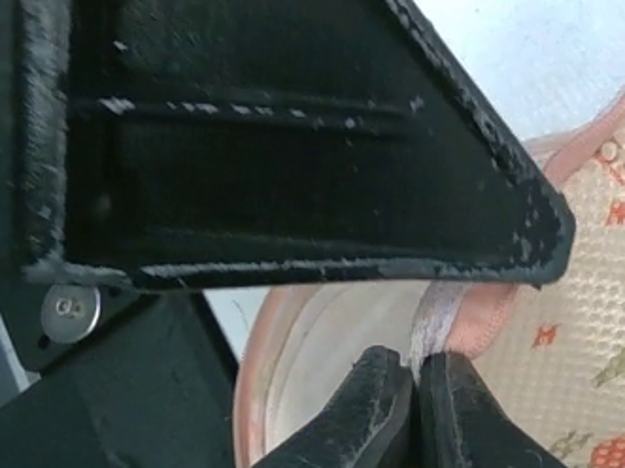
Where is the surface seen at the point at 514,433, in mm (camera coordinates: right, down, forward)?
(25, 24, 98)

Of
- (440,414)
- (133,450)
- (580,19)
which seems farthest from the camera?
(133,450)

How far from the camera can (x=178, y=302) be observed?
0.355 meters

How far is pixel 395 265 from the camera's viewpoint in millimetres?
126

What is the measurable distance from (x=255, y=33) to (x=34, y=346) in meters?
0.288

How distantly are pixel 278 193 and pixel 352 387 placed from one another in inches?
1.21

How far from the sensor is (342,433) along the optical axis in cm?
10.1

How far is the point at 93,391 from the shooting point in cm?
35.8

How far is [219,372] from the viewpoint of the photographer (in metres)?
0.337

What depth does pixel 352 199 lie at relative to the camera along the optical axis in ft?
0.410

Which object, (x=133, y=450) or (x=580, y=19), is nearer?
(x=580, y=19)

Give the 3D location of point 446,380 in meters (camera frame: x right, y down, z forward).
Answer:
(0.020, 0.022, 0.121)

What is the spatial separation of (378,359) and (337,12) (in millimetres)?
55

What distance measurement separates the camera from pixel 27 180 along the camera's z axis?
0.110m

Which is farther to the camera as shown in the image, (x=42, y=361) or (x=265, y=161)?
(x=42, y=361)

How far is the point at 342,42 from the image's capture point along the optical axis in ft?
0.388

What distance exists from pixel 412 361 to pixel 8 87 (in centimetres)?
7.8

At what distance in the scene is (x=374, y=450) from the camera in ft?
0.313

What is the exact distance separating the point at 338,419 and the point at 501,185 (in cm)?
4.6

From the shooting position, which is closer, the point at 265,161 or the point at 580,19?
the point at 265,161

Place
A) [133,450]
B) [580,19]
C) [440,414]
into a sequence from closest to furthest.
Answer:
[440,414]
[580,19]
[133,450]

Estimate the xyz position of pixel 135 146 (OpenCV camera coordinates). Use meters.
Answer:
(-0.024, -0.012, 0.120)

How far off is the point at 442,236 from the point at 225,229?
33mm
